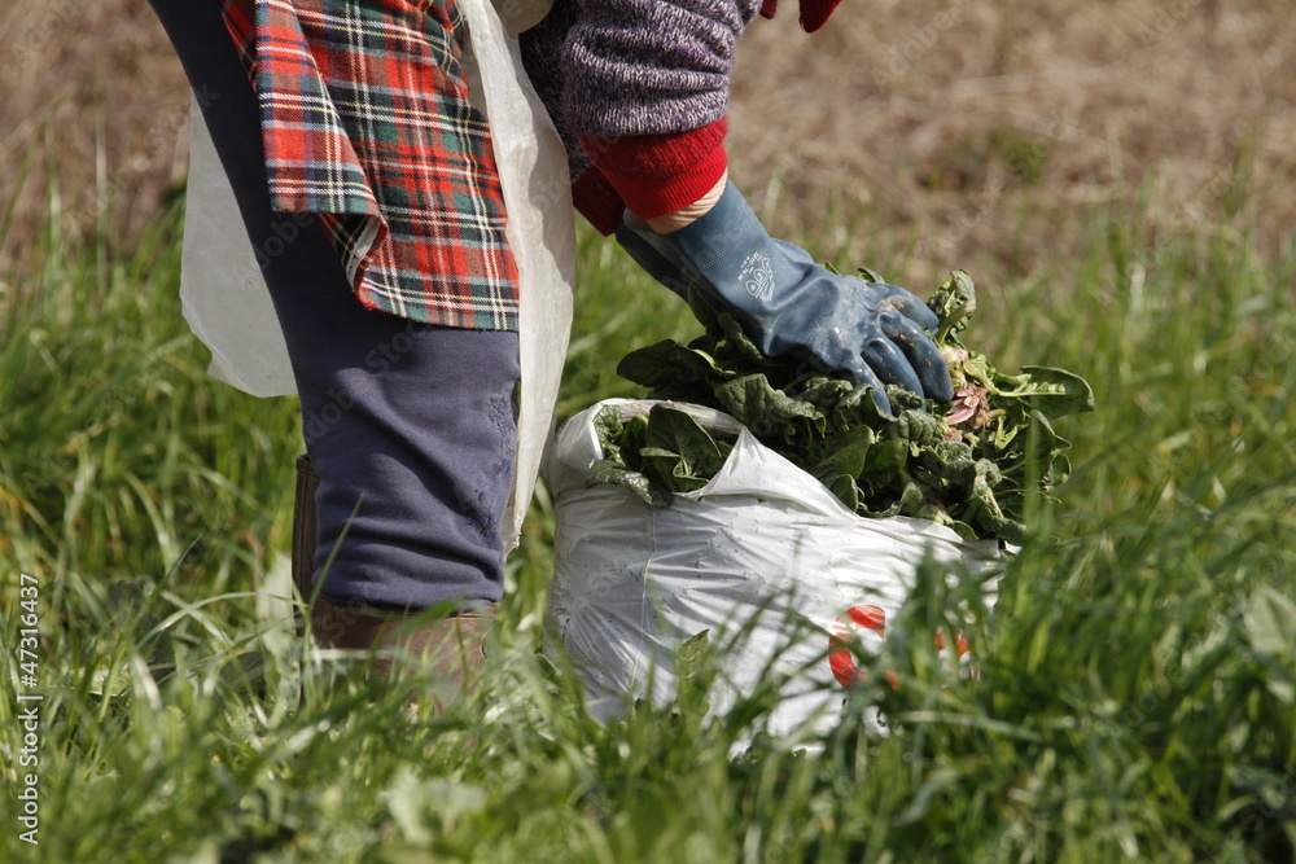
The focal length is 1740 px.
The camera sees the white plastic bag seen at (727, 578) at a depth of 1.26 metres.
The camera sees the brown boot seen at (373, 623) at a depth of 1.21 metres.
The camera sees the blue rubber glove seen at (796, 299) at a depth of 1.30 metres.
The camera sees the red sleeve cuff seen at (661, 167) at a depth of 1.21 metres.
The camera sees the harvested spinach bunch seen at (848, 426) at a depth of 1.28 metres.
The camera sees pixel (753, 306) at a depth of 1.29 metres.
